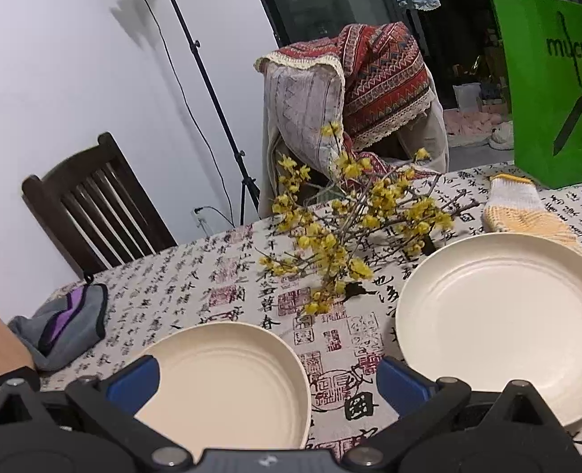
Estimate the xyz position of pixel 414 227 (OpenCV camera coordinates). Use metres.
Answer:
(0.132, -0.012, 0.342)

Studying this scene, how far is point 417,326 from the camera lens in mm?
244

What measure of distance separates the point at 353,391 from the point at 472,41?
404.0 cm

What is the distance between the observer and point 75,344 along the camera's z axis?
364mm

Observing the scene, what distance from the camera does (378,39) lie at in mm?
817

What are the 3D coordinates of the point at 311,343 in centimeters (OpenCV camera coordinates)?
(1.9, 9.4, 28.3)

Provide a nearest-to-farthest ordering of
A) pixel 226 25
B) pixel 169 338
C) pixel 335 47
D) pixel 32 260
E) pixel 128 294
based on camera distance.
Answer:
pixel 169 338
pixel 128 294
pixel 32 260
pixel 335 47
pixel 226 25

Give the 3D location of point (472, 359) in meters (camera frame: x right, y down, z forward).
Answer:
(0.142, 0.089, 0.215)

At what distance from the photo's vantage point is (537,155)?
387 mm

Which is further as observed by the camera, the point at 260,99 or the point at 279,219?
the point at 260,99

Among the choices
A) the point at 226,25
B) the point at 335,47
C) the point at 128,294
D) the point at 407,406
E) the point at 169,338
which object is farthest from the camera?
the point at 226,25

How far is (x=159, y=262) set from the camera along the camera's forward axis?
51.6cm

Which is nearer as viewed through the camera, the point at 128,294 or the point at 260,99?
the point at 128,294

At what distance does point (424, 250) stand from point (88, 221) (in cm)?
76.4

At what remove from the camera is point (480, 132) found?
266.0 cm

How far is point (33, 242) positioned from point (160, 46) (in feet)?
4.434

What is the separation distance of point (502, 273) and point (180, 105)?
1.769 metres

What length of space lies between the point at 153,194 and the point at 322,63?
786 mm

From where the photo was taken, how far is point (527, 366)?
19.1 centimetres

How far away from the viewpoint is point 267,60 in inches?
36.83

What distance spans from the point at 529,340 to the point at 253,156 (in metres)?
1.575

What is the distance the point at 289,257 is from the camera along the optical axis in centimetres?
41.2

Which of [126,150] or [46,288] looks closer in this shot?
[46,288]
